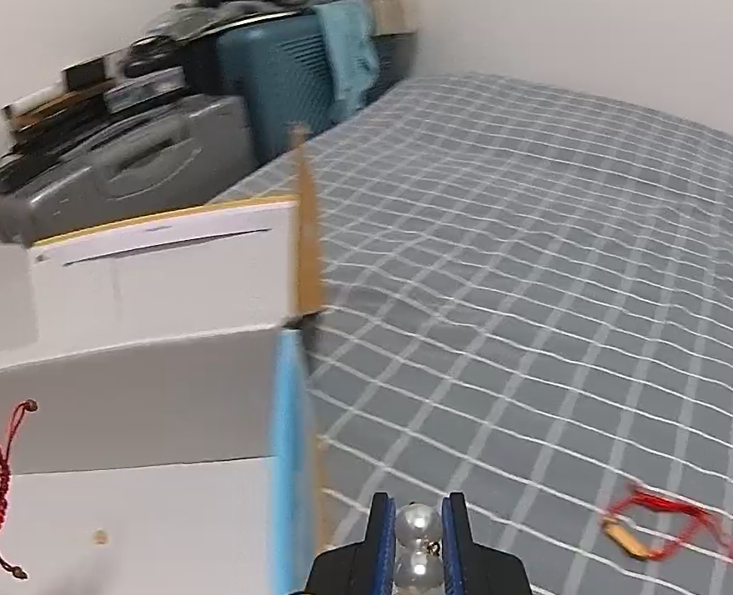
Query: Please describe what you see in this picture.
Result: A gripper holds shiny pearl-like beads beside an open box on a bed with a grey checked cover, with red cord bracelets nearby and suitcases in the background.
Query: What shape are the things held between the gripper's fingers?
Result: They are round, like little balls.
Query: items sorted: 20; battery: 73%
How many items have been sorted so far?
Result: 20 items have been sorted.
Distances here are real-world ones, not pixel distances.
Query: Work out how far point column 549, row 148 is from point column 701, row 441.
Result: 636 millimetres.
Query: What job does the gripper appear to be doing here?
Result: It seems to be moving jewelry between the bed and the box.
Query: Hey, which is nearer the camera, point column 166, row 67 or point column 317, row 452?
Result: Point column 317, row 452.
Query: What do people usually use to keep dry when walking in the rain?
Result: An umbrella or a raincoat
